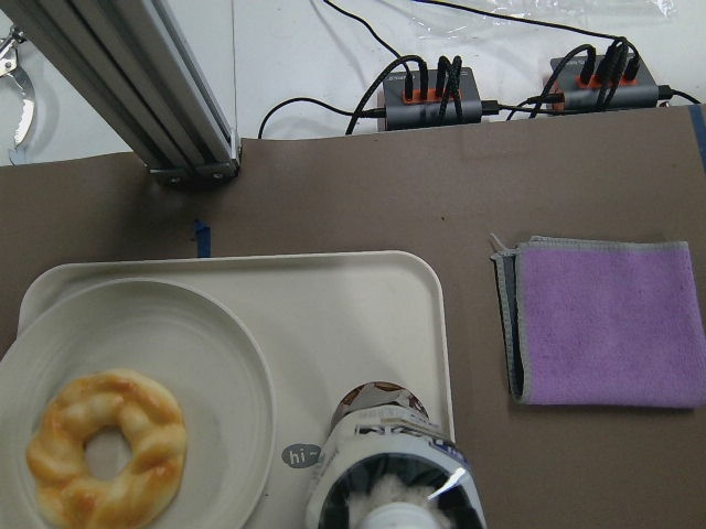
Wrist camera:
- Depth estimate for pixel (607, 217), please. Report lengths in centimeters. Just the number.
= 39.3
- From this vantage point, how far off is pixel (436, 317) (centimeters)? Just the number.
= 37.1
- Which is further into the scene, pixel (356, 459) or pixel (191, 240)?
= pixel (191, 240)
- Please give distance of pixel (120, 377) from pixel (61, 281). Report lengths in centimeters. Just the number.
= 10.0
- Please compute the straight-line distance between pixel (356, 459) and pixel (607, 217). Report lengths in centimeters. Just the number.
= 29.1
- what is distance of pixel (120, 377) to the camera
Report lengths in centimeters. Just the number.
= 33.7
- Based on this photo, what's the distance between pixel (436, 317) and pixel (402, 252) (centimeters)? Just the number.
= 5.4
- depth from camera for pixel (402, 252)
Report lengths in centimeters. Just the number.
= 37.8
